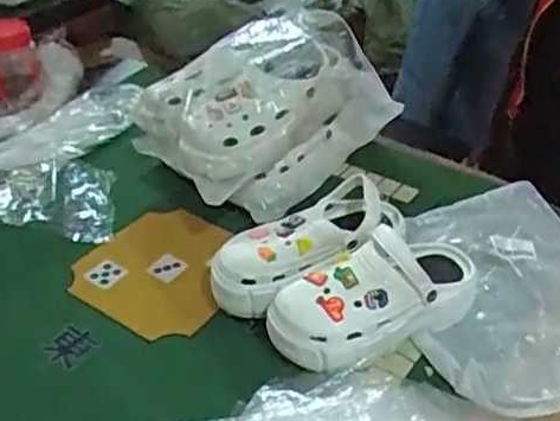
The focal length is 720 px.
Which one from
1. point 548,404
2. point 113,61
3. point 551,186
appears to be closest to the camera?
point 548,404

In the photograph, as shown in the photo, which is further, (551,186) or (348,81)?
(551,186)

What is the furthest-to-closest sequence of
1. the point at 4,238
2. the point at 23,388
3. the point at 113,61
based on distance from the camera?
the point at 113,61 > the point at 4,238 > the point at 23,388

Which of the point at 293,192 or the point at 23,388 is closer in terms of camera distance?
the point at 23,388

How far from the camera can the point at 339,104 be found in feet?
3.348

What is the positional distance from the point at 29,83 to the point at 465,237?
0.737 metres

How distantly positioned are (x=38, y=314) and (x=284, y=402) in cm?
33.6

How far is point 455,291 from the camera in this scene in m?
0.796

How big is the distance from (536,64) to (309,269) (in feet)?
3.266

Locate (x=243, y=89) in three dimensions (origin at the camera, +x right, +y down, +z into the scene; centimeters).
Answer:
(-4.8, -15.9, 94.5)

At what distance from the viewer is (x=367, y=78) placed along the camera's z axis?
1.051 m

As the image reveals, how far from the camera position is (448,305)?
0.806 metres

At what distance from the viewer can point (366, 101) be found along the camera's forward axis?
1.068 m

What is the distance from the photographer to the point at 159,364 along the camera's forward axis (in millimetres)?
852

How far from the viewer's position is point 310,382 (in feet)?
2.406

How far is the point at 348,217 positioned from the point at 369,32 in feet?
5.031

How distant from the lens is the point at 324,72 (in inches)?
37.97

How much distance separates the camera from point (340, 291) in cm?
77.8

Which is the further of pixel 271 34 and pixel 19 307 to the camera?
pixel 271 34

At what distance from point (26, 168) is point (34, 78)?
212 mm

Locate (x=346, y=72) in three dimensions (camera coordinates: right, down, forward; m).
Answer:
(0.094, -0.194, 1.015)

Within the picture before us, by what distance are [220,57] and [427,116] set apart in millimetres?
1507

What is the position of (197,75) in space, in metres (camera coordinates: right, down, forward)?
(-0.112, -0.183, 0.976)
